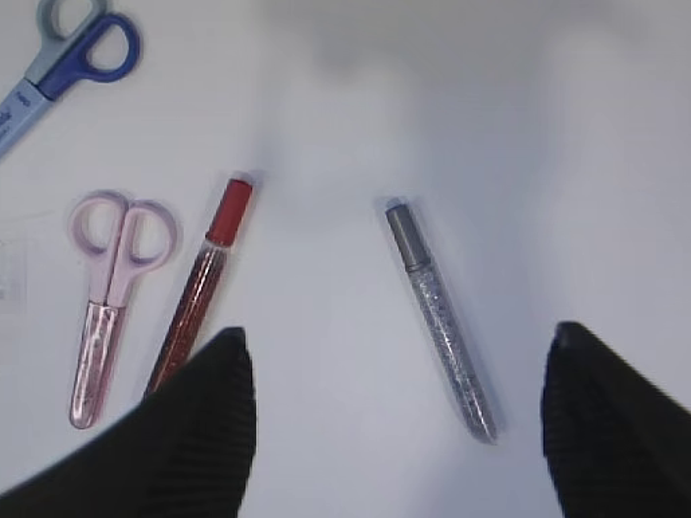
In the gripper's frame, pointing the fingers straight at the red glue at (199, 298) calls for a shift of 95 mm left and 106 mm down.
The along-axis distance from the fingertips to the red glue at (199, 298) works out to 185 mm.
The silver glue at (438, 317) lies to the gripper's right.
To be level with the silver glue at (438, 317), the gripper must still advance 175 mm.
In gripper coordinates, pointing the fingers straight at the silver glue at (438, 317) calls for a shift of 25 mm right and 114 mm down.
